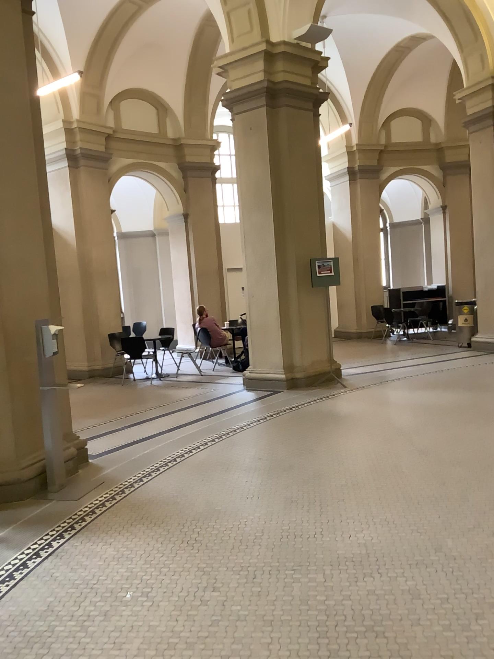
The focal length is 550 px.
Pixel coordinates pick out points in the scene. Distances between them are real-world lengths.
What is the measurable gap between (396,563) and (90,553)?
171 cm

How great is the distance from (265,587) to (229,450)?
7.47 feet

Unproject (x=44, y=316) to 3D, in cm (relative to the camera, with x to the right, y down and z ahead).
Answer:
(-165, -9, 443)

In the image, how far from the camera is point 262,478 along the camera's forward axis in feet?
13.7

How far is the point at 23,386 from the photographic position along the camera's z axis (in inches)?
168

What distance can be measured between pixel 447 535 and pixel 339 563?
0.68 metres

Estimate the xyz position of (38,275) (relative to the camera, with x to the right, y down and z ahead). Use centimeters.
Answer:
(-170, -42, 445)

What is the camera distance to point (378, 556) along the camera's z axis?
2887 millimetres

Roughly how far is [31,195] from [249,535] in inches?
122

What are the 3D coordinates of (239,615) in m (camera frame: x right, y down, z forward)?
(-0.04, 1.30, 2.47)

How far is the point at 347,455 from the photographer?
4520 mm

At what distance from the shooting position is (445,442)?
15.3 feet

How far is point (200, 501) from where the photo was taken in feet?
12.5

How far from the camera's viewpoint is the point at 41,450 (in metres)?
4.28

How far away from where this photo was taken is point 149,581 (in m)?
2.80

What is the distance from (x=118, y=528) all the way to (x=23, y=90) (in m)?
3.45

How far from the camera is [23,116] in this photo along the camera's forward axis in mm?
4363
